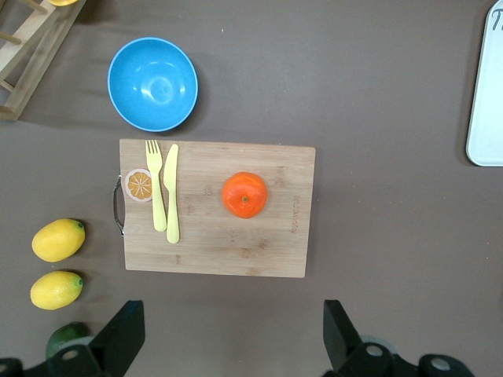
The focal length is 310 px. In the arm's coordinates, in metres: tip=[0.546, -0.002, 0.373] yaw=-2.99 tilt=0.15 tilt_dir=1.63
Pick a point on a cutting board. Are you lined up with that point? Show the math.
Cutting board: pixel (221, 243)
Going straight down, the gripper lands at: (250, 184)
Offset right in the image ≈ -0.056 m
Offset up in the image ≈ -0.120 m
Image right, in the arm's axes = (cos(yaw), sin(yaw)) = (cos(-2.99), sin(-2.99)) = (-0.989, -0.151)
Image up, in the arm's axes = (-sin(yaw), cos(yaw)) = (0.151, -0.989)
Move = offset right · image right + offset up · image up = -0.056 · (-0.989, -0.151) + (-0.120) · (0.151, -0.989) = (0.037, 0.127) m
New position = tip + move = (0.546, -0.002) + (0.037, 0.127) = (0.583, 0.125) m
Length of the move = √(0.037² + 0.127²) = 0.132 m
Lined up (within 0.02 m)? 0.132 ≥ 0.02, so no
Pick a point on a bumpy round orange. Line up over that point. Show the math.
Bumpy round orange: pixel (245, 190)
Going straight down, the gripper lands at: (250, 184)
Offset right in the image ≈ -0.007 m
Offset up in the image ≈ -0.009 m
Image right, in the arm's axes = (cos(yaw), sin(yaw)) = (cos(-2.99), sin(-2.99)) = (-0.989, -0.151)
Image up, in the arm's axes = (-sin(yaw), cos(yaw)) = (0.151, -0.989)
Move = offset right · image right + offset up · image up = -0.007 · (-0.989, -0.151) + (-0.009) · (0.151, -0.989) = (0.006, 0.010) m
New position = tip + move = (0.546, -0.002) + (0.006, 0.010) = (0.552, 0.008) m
Length of the move = √(0.006² + 0.010²) = 0.012 m
Lined up before the move (within 0.02 m)? 0.012 < 0.02, so yes
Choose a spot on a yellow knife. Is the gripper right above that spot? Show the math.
Yellow knife: pixel (171, 160)
Going straight down, the gripper lands at: (250, 184)
Offset right in the image ≈ -0.134 m
Offset up in the image ≈ 0.032 m
Image right, in the arm's axes = (cos(yaw), sin(yaw)) = (cos(-2.99), sin(-2.99)) = (-0.989, -0.151)
Image up, in the arm's axes = (-sin(yaw), cos(yaw)) = (0.151, -0.989)
Move = offset right · image right + offset up · image up = -0.134 · (-0.989, -0.151) + 0.032 · (0.151, -0.989) = (0.137, -0.011) m
New position = tip + move = (0.546, -0.002) + (0.137, -0.011) = (0.683, -0.013) m
Length of the move = √(0.137² + (-0.011)²) = 0.137 m
Lined up (within 0.02 m)? 0.137 ≥ 0.02, so no
